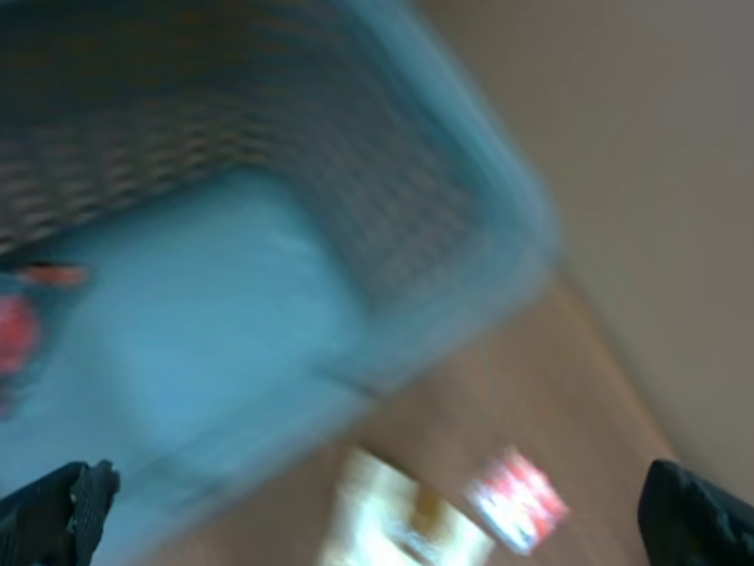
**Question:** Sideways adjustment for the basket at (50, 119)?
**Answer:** 9.3 in to the left

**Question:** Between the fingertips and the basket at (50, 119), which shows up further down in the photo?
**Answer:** the fingertips

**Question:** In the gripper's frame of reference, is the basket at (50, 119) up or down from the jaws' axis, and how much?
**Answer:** 0.8 in up

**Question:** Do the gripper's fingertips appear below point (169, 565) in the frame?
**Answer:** no

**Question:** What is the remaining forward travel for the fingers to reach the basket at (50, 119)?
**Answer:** 13.4 in

